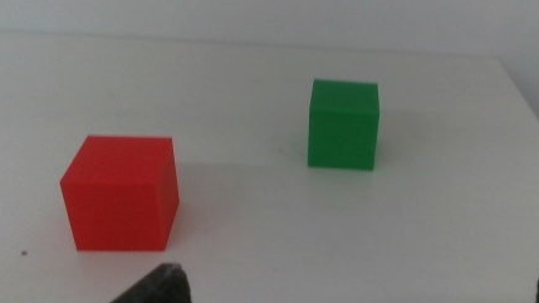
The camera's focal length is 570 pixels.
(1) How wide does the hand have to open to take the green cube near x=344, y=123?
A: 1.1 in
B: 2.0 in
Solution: B: 2.0 in
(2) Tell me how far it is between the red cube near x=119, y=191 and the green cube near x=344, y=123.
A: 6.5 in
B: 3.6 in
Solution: A: 6.5 in
